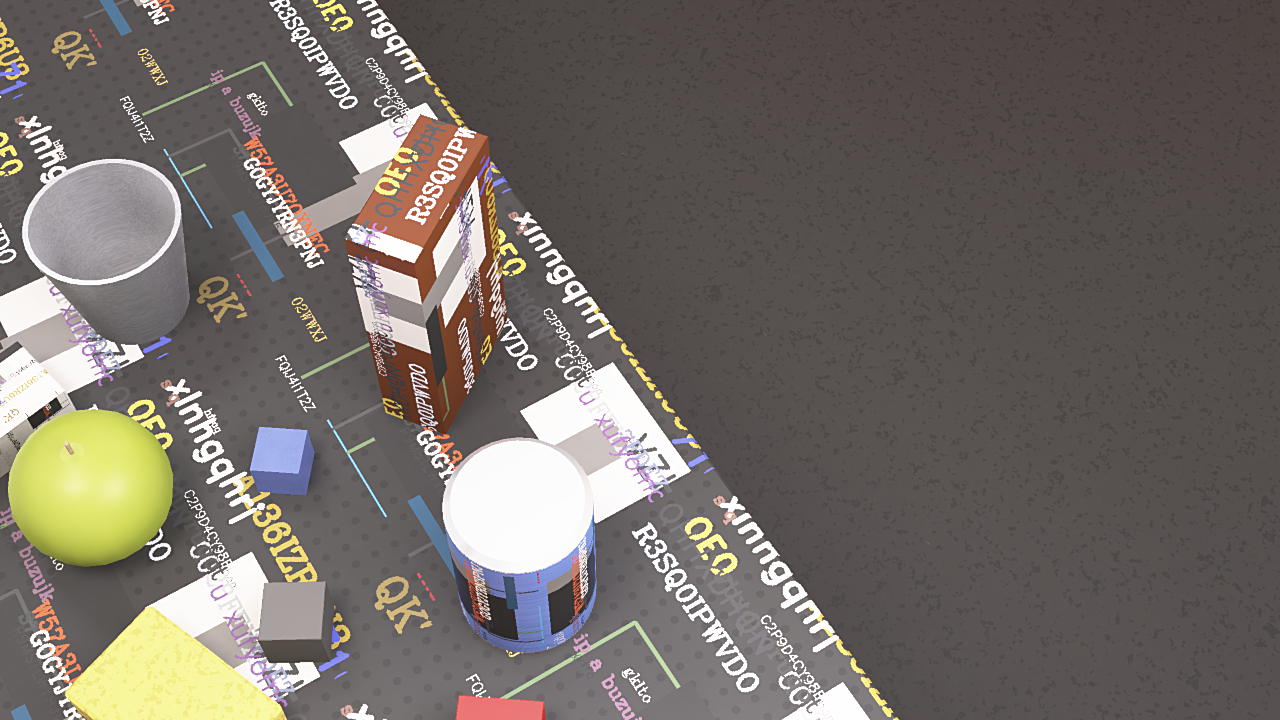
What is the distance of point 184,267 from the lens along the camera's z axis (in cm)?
97.7

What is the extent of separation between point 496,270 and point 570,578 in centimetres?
20.2

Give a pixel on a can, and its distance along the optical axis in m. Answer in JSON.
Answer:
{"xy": [522, 543], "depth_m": 0.809}

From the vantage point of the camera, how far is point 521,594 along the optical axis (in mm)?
827

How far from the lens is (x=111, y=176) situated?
0.970m

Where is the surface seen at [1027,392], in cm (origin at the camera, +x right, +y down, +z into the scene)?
(44.7, 3.7, 194.1)

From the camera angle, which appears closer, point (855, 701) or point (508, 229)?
point (855, 701)

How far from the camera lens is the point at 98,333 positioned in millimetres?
995

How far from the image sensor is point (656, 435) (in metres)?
0.967

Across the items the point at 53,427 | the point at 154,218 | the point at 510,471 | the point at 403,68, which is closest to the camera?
the point at 510,471

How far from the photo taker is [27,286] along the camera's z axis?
3.336 feet

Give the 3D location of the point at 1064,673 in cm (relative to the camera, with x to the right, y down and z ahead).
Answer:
(44.4, 32.8, 176.2)

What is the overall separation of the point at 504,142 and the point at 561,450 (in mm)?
1333

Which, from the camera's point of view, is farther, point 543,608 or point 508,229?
point 508,229

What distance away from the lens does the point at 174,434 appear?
3.164ft

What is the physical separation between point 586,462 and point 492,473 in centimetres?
13.5

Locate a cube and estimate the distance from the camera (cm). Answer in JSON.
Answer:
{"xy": [296, 622], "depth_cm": 87.0}

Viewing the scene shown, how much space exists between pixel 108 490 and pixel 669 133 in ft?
4.444

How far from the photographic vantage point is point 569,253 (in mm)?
2038
